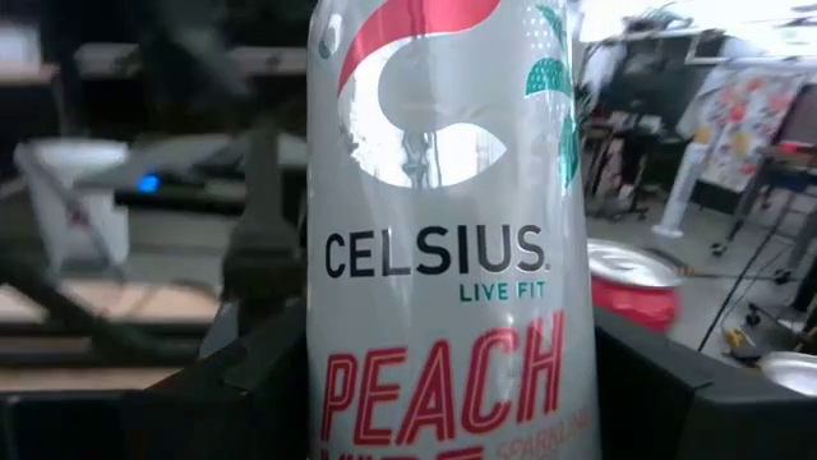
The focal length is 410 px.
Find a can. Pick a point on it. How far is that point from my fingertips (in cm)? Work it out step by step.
Where the fingertips would meet: at (444, 302), depth ≈ 10.9 cm
Can: at (452, 350), depth ≈ 6.5 cm
Forward = object depth − fingertip depth = 6.5 − 10.9 = -4.4 cm
Right of the fingertips ≈ -0.3 cm
Down from the fingertips ≈ 0.0 cm
Total distance = √(forward² + right² + down²) = √((-4.4)² + (-0.3)² + 0.0²) = 4.4 cm
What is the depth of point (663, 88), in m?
4.072
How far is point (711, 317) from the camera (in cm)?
253.3
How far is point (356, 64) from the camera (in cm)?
7.5
